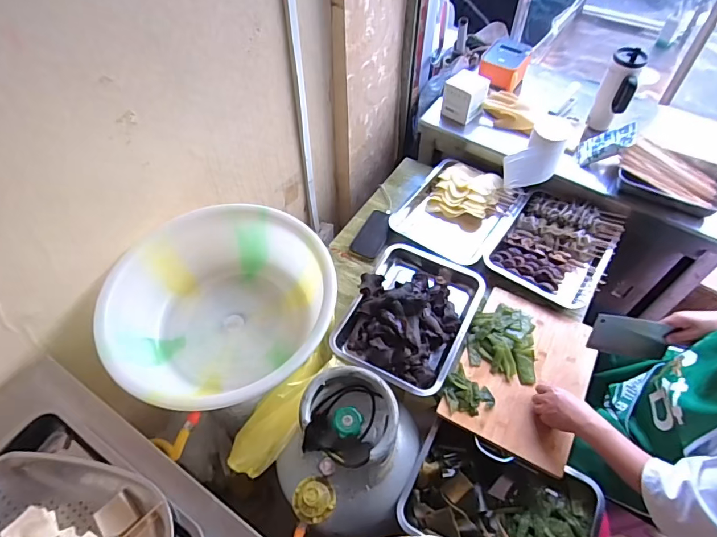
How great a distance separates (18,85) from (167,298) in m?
0.452

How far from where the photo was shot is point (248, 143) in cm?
103.5

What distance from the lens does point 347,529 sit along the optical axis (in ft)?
2.968

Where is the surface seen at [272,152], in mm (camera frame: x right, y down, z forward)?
(-216, -290, 1126)

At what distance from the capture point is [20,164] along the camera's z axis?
645 millimetres

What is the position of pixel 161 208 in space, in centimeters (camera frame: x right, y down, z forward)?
(-39.5, -12.1, 90.2)

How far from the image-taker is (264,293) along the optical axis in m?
0.982

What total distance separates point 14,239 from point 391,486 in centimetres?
80.5

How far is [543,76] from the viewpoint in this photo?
147.9 cm

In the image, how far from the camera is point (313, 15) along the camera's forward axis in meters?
0.990

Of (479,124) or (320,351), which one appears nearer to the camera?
(320,351)

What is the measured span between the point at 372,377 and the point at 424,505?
29.1cm

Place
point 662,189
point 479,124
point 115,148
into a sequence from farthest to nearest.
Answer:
1. point 479,124
2. point 662,189
3. point 115,148

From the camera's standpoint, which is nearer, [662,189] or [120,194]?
[120,194]

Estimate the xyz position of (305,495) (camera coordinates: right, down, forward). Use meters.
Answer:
(-0.090, 0.389, 0.771)

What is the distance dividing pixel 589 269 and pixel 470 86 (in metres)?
0.621

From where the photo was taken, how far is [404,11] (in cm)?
123.3

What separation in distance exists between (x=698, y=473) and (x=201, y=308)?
930 millimetres

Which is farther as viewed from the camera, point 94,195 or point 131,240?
point 131,240

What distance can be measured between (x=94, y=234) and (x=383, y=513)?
2.513 feet

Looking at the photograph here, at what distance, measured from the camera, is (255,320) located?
0.908 metres

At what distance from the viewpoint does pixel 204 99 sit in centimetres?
86.3

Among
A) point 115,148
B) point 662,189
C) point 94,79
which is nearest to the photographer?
point 94,79
